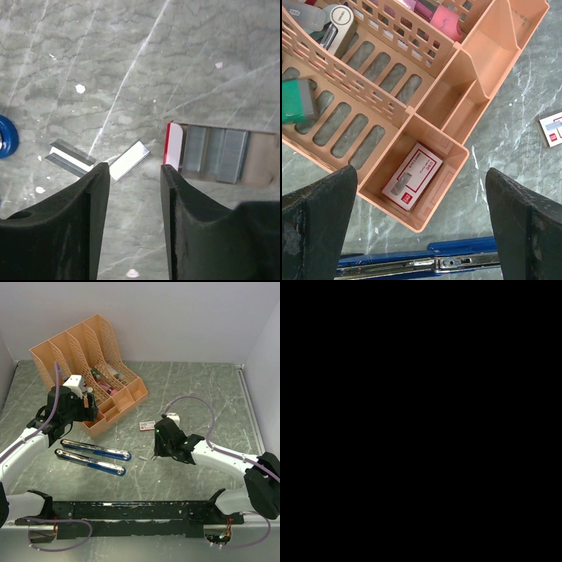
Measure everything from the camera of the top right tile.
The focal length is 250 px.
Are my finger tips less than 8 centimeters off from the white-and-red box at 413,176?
Nope
